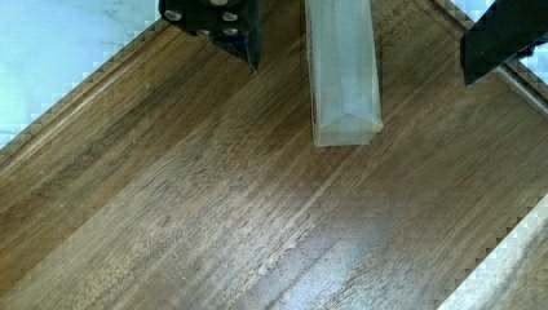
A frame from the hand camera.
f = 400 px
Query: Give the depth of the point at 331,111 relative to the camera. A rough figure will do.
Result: 188 millimeters
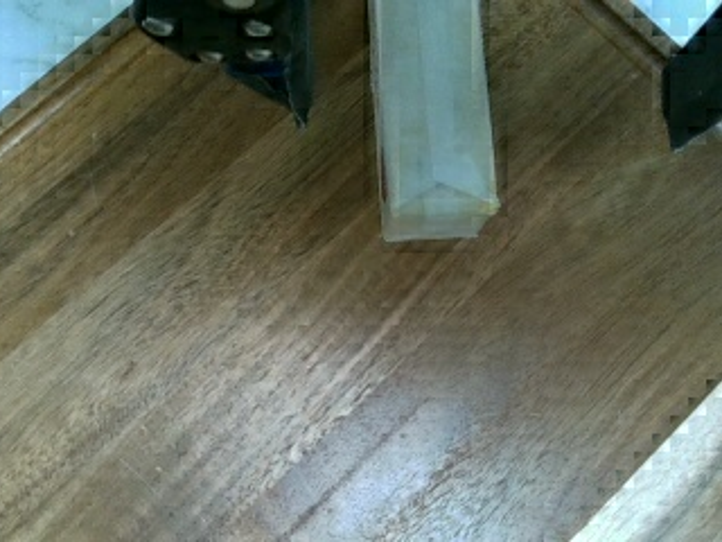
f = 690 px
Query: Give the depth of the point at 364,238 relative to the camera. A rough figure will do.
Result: 223 millimeters
